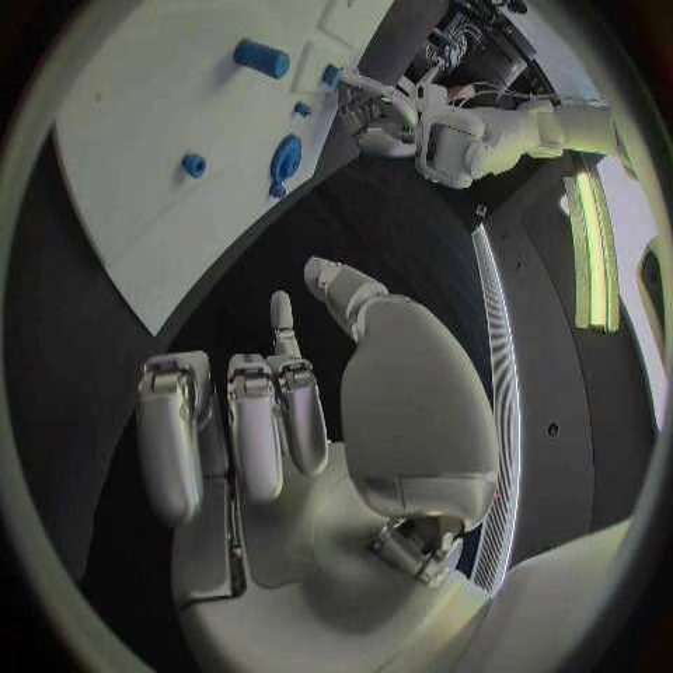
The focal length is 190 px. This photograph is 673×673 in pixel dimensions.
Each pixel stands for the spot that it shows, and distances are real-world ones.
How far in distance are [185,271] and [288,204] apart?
0.910ft

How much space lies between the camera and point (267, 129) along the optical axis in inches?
6.17

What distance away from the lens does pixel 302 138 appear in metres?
0.234

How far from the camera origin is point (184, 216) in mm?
128

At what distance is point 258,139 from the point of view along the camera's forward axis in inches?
6.17

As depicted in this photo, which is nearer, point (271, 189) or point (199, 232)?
point (199, 232)

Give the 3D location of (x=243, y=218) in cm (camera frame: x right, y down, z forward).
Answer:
(-12.6, -13.4, 23.3)

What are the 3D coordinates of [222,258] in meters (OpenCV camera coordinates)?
(-0.168, -0.095, 0.254)

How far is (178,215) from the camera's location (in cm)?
12.1

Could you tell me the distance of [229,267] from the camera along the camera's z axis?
11.57 inches

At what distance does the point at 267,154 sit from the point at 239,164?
0.052 m

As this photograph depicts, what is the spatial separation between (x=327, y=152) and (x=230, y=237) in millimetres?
301

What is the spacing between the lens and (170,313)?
0.182 metres

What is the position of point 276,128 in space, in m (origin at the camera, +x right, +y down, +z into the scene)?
(-0.066, -0.199, 0.169)

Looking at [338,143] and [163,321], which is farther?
[338,143]

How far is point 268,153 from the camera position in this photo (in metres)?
0.190

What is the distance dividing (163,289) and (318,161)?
380 millimetres

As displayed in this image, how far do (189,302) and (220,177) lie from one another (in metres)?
0.154

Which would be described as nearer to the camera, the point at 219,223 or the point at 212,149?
the point at 212,149

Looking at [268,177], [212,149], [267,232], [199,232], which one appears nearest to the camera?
[212,149]

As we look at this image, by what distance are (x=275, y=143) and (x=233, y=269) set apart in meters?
0.183

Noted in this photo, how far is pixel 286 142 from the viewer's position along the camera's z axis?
0.198m

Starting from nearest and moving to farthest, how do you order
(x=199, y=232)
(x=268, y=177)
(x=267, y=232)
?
(x=199, y=232) → (x=268, y=177) → (x=267, y=232)
